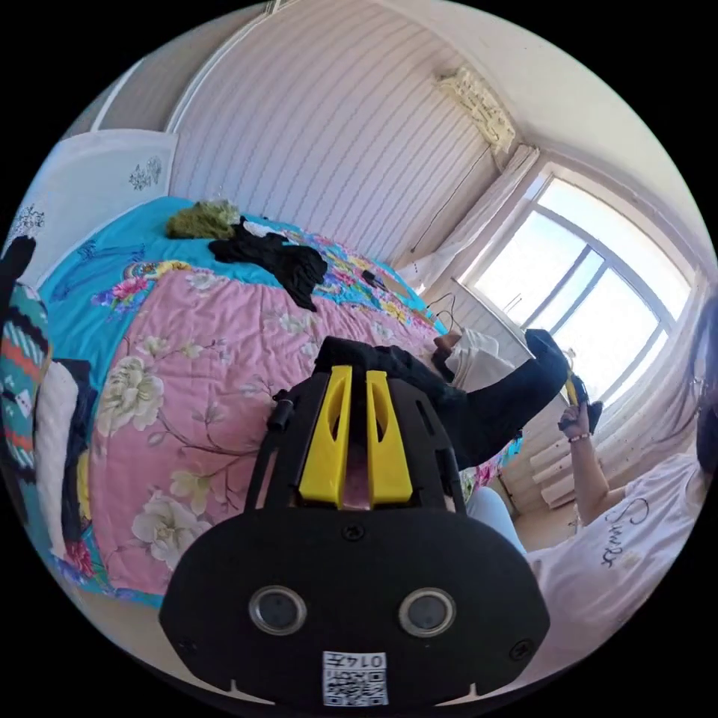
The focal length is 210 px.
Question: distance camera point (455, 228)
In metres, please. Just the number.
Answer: 2.54

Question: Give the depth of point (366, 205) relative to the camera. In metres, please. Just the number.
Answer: 2.07

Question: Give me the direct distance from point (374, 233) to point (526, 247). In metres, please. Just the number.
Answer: 2.09

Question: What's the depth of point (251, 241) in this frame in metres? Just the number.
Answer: 1.09

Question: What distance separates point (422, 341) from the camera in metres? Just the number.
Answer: 1.51

